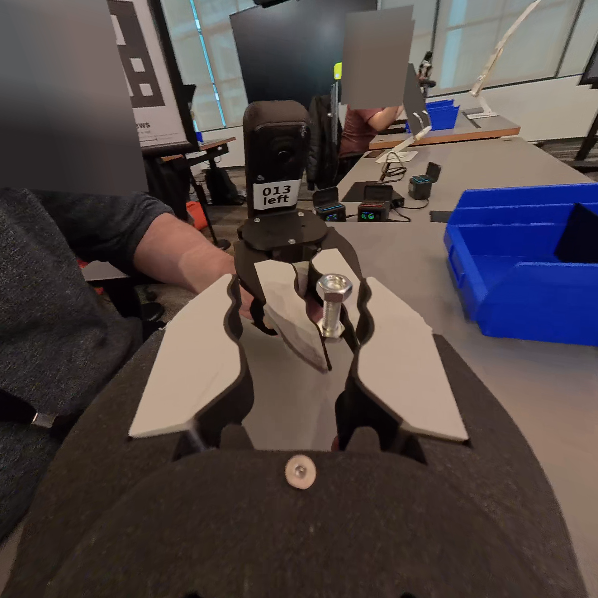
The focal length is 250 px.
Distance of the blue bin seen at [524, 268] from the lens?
It's about 21.1 cm away.
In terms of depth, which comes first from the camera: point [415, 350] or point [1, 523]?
Point [415, 350] is closest.
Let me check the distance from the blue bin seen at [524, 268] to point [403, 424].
approx 22.9 cm
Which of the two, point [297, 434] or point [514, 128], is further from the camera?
Point [514, 128] is farther.
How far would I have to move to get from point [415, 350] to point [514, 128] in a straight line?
184.9 cm or so.
